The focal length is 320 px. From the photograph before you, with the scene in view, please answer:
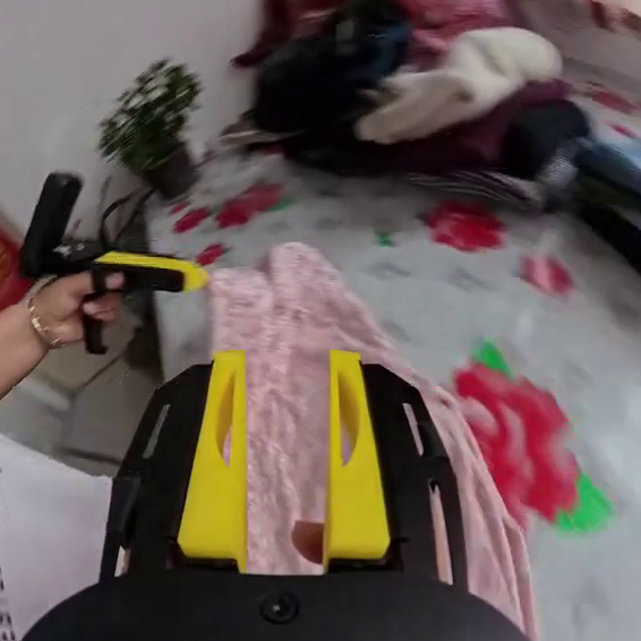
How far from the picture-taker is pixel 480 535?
235 mm

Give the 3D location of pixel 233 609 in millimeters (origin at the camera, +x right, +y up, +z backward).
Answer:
(-12, -46, -36)

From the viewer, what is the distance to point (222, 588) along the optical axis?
3.9cm

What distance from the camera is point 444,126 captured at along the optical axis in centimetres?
50.5

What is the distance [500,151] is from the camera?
477 mm

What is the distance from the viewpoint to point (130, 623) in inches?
1.17

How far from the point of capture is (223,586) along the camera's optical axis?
4.0 cm

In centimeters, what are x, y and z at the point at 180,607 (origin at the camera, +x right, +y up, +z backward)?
(-2.1, -4.7, -3.5)

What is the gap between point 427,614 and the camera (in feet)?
0.126

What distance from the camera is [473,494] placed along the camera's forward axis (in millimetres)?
265

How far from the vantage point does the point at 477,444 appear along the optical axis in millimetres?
298
